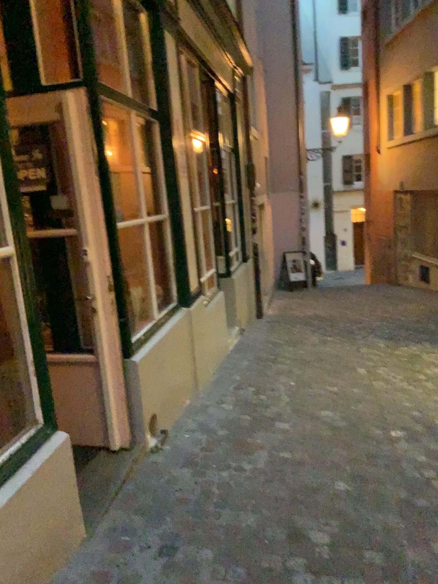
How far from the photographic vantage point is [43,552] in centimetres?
185

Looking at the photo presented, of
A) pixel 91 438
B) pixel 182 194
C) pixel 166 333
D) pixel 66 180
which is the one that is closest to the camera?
pixel 66 180

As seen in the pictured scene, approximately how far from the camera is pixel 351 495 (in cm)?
249

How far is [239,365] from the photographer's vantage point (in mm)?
4918

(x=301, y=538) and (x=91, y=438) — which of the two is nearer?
(x=301, y=538)

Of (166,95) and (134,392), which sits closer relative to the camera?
(134,392)

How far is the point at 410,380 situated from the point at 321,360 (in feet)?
3.08

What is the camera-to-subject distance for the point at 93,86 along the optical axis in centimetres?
256

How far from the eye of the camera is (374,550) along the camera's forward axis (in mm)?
2055

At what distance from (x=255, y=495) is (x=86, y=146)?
2.04 m

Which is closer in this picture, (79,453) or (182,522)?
(182,522)

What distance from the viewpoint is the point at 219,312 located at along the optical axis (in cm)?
489

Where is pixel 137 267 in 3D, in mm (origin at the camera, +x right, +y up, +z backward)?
(-656, 151, -3891)

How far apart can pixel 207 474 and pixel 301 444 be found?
2.32ft

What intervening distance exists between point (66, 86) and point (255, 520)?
236 centimetres

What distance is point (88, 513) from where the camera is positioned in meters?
2.33

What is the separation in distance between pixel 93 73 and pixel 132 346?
1.61 metres

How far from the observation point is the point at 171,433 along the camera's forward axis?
330 cm

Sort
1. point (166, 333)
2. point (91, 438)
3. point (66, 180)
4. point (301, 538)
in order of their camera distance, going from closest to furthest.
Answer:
point (301, 538), point (66, 180), point (91, 438), point (166, 333)

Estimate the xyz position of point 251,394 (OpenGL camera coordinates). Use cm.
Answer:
(28, -93, -410)

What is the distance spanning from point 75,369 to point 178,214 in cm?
160

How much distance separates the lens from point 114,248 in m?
2.77

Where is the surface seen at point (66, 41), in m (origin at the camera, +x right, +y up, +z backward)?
(-0.83, 1.34, -2.63)
